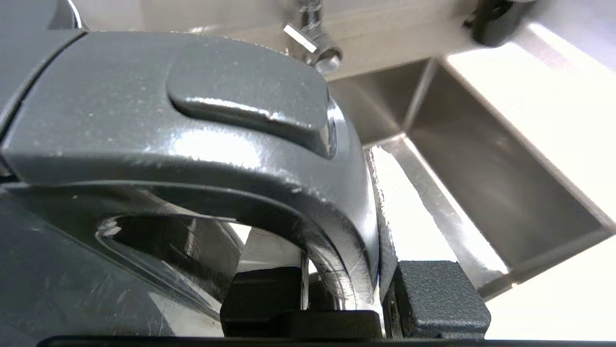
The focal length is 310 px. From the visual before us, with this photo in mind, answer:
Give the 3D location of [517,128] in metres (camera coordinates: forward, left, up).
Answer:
(0.483, -0.325, 0.075)

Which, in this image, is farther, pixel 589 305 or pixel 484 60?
pixel 484 60

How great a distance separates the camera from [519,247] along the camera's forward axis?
52.6 centimetres

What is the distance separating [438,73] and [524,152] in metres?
0.21

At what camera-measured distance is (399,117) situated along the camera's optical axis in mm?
654

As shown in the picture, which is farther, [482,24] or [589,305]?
[482,24]

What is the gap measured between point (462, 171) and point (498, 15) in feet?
0.90

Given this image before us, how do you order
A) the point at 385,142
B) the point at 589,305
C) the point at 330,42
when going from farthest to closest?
the point at 385,142 → the point at 330,42 → the point at 589,305

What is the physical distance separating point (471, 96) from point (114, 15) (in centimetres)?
54.3

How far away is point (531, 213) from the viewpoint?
0.49 m

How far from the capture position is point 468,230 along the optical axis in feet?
1.99

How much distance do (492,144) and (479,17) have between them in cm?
22.8

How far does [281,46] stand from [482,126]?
0.36 metres

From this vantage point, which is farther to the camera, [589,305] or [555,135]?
[555,135]

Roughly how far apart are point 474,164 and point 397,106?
0.18m

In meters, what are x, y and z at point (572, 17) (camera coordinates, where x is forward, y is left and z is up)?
(0.497, -0.424, 0.255)

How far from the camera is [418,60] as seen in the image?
1.891 ft

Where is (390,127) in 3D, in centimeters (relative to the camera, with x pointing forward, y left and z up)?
(66.6, -17.5, 10.5)

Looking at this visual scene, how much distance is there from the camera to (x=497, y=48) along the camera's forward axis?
58.3 cm

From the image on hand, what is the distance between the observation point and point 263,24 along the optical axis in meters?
0.48

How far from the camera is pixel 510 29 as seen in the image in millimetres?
547

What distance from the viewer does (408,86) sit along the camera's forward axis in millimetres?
600

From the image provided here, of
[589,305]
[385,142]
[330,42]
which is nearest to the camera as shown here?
[589,305]
